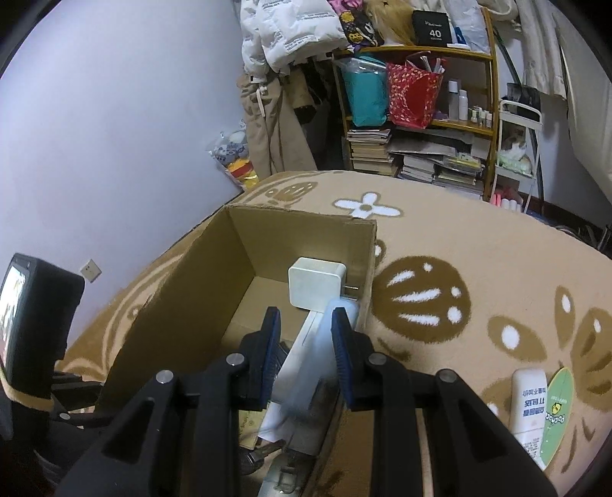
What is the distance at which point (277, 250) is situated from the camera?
0.234 metres

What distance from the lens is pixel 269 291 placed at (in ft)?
0.874

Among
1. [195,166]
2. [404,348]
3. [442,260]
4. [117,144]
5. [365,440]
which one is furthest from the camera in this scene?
[195,166]

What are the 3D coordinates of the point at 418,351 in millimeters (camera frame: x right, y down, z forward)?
(107, 91, 189)

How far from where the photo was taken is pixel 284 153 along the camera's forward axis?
3.491 ft

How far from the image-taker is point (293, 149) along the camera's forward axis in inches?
40.98

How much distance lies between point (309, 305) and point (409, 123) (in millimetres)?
831

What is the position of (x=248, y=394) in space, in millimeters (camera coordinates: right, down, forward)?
(-18, 44, 64)

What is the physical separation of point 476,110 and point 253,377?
1.117 metres

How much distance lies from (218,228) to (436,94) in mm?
883

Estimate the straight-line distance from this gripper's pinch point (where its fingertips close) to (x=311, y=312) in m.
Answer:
0.097

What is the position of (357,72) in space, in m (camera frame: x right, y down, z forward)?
(0.204, -0.694, 0.690)

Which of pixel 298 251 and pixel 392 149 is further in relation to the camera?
pixel 392 149

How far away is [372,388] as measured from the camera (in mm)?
65

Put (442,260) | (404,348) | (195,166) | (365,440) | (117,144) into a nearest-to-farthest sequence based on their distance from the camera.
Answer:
(365,440)
(404,348)
(442,260)
(117,144)
(195,166)

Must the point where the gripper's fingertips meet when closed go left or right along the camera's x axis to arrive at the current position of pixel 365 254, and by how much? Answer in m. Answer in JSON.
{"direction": "right", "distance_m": 0.050}

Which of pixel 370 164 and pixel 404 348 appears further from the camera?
pixel 370 164

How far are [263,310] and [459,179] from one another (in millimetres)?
1016

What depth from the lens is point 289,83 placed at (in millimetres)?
854

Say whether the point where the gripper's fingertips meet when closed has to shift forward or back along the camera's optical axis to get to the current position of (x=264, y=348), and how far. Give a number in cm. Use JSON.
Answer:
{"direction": "back", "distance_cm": 4.4}

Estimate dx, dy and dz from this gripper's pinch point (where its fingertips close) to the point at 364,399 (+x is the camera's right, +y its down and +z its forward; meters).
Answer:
(0.018, 0.009, -0.068)

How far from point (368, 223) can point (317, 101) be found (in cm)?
109.0

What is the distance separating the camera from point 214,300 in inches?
8.45

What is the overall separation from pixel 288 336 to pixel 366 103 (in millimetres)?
918

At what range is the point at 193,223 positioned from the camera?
1157 millimetres

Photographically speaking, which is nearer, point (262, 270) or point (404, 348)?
point (404, 348)

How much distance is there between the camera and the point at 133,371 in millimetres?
122
